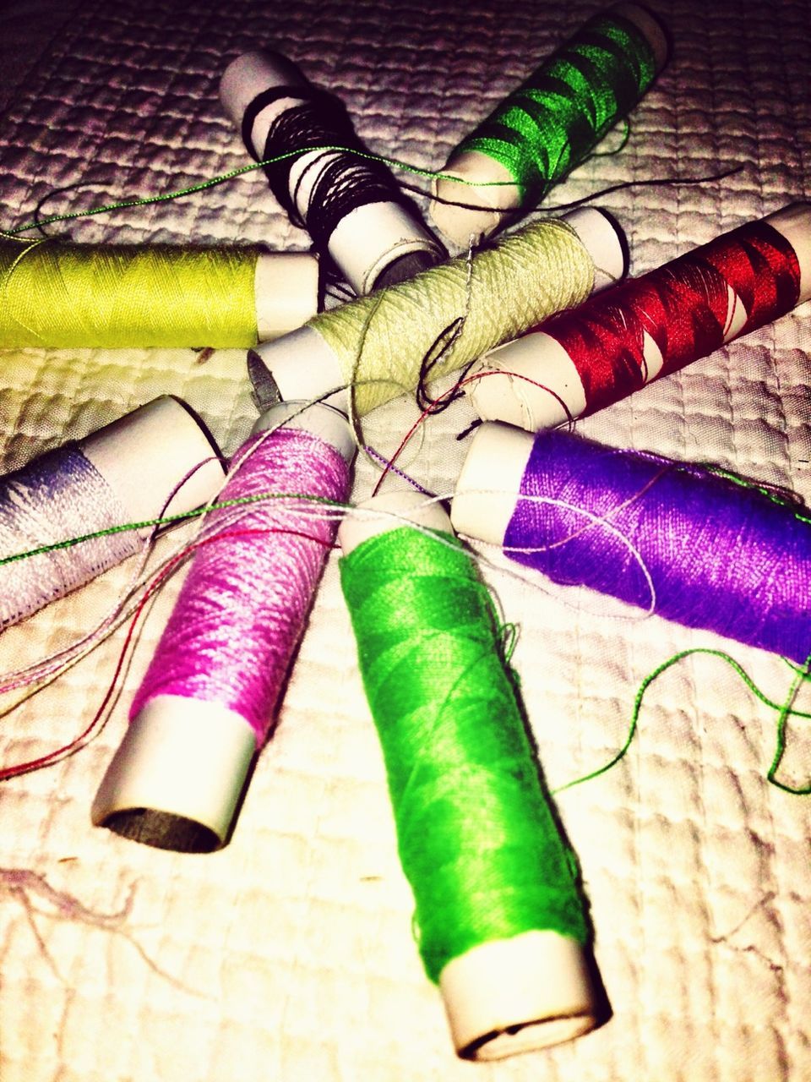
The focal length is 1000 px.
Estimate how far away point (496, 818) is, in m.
0.111
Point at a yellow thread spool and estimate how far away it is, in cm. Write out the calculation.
Location: (448, 298)
Edge pixels: (276, 383), (620, 240)
Size in pixels = √((620 - 276)² + (383 - 240)²) = 373 px
Real size ≈ 5.3 cm
Depth = focal length × real size / size in pixels = 1000 × 5.3 / 373 = 14.2 cm
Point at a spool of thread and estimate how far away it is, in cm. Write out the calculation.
Location: (465, 787)
Edge pixels: (387, 497), (534, 1046)
Size in pixels = √((534 - 387)² + (1046 - 497)²) = 568 px
Real size ≈ 6.4 cm
Depth = focal length × real size / size in pixels = 1000 × 6.4 / 568 = 11.3 cm
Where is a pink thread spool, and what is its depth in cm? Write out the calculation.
Location: (231, 637)
Edge pixels: (150, 842), (323, 407)
Size in pixels = √((323 - 150)² + (842 - 407)²) = 468 px
Real size ≈ 5.7 cm
Depth = focal length × real size / size in pixels = 1000 × 5.7 / 468 = 12.2 cm
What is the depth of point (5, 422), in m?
0.147
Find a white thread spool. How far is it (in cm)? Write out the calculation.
Location: (525, 962)
Edge pixels: (386, 494), (533, 1048)
Size in pixels = √((533 - 386)² + (1048 - 494)²) = 573 px
Real size ≈ 6.1 cm
Depth = focal length × real size / size in pixels = 1000 × 6.1 / 573 = 10.6 cm
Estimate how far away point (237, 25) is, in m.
0.179
